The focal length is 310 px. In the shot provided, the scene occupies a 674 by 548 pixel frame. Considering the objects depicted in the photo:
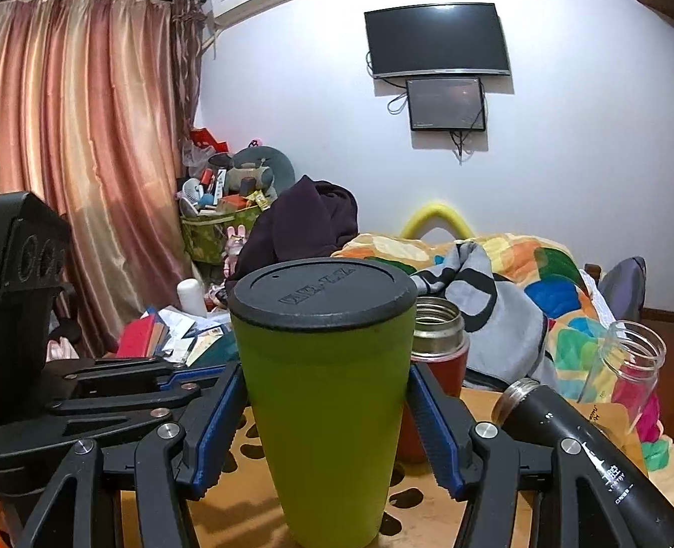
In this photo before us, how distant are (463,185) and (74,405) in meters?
1.761

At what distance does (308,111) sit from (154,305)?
1.574m

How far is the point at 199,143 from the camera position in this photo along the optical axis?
6.313 ft

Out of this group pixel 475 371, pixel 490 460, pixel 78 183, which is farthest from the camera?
pixel 78 183

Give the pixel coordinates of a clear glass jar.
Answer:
[628, 366]

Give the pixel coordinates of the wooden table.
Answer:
(425, 545)

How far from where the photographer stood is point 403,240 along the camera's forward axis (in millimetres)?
1053

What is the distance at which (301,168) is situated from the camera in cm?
191.0

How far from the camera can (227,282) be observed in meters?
1.084

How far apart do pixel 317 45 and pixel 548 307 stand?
6.070 ft

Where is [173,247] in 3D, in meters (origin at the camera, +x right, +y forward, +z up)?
(-1.062, 1.816, 0.183)

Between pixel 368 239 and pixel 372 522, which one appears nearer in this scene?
pixel 372 522

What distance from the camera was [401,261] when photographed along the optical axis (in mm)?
875

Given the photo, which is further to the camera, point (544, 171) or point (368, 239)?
point (544, 171)

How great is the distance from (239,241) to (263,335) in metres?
1.172

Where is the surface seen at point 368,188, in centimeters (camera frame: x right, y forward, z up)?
(18.7, 180.0, 50.9)

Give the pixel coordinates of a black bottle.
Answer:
(615, 480)

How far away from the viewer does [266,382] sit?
0.297ft

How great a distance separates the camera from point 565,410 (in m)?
0.166

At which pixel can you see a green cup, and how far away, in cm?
(330,411), 8.8 cm

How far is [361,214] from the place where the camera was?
6.166 feet
